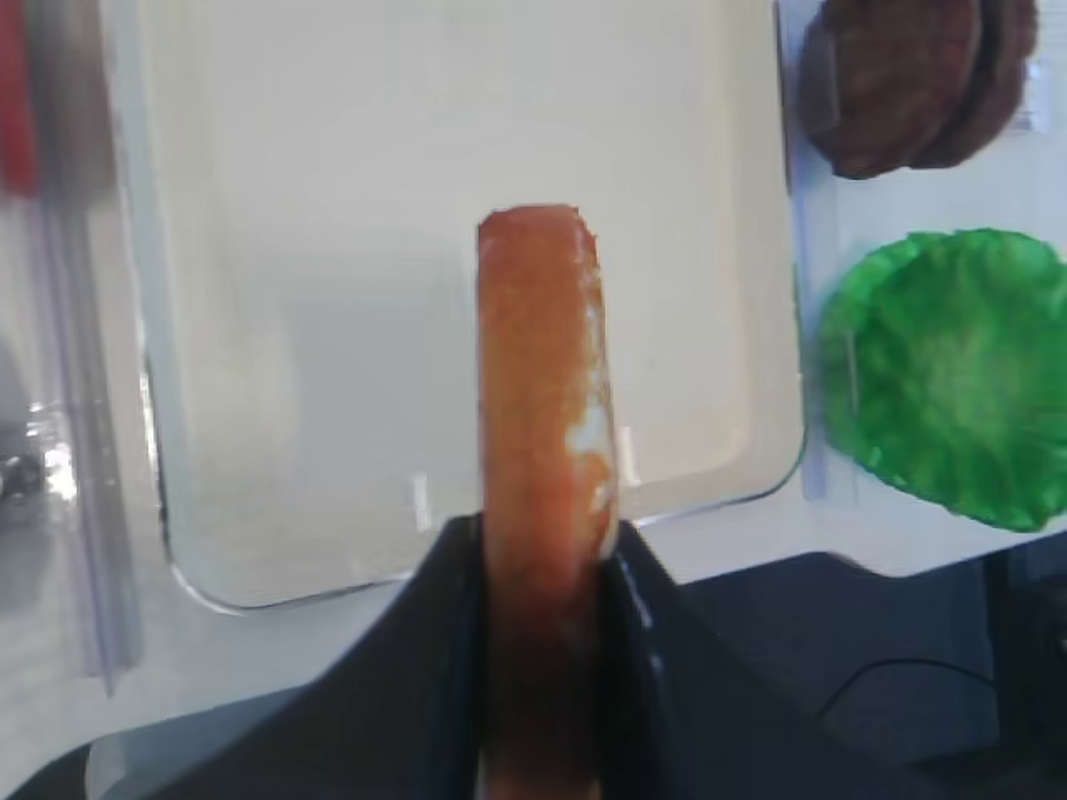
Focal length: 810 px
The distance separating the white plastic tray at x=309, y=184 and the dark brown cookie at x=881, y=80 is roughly 22.2 centimetres.
